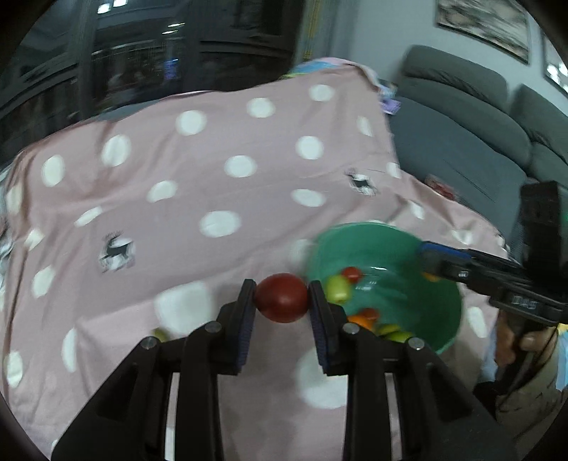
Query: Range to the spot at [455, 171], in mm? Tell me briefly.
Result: Maybe 542 mm.
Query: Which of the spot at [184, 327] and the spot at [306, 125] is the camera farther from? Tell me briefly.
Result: Looks like the spot at [306, 125].
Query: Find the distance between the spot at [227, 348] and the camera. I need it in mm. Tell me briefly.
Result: Roughly 70 mm from the viewpoint.
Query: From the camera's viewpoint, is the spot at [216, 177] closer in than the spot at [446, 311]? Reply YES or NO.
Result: NO
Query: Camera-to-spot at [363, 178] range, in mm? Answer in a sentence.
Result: It's about 580 mm away.
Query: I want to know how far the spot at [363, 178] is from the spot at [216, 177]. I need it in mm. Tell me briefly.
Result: 397 mm or so.
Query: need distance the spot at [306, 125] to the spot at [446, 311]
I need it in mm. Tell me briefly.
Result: Straight line: 563 mm.
